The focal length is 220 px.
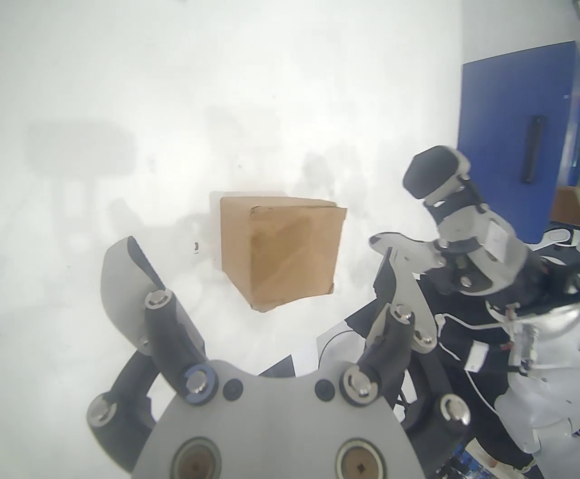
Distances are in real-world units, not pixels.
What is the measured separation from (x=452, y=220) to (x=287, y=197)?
0.16 meters

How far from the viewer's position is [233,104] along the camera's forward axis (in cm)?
19.8

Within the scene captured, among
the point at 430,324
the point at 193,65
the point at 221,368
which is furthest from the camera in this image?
the point at 193,65

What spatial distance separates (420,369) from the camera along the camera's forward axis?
75mm

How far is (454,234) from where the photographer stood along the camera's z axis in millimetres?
191

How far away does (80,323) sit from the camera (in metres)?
0.18

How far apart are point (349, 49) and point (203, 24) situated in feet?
0.56

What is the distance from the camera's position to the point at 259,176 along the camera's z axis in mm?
229

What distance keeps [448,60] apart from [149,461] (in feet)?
1.84

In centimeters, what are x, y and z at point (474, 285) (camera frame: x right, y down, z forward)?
(14.5, 3.5, 15.6)

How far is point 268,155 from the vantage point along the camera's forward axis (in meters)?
0.23

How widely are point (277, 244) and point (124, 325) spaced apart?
10.3 centimetres

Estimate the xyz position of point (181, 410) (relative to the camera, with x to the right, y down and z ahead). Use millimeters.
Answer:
(-26, 44, 53)

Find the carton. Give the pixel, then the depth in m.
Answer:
[280, 257], 0.164 m

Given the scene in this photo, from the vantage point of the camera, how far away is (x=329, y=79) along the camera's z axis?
24.0cm

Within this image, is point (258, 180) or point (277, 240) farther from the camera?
point (258, 180)

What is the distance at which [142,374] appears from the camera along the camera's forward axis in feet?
0.25

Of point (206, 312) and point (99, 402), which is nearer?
point (99, 402)
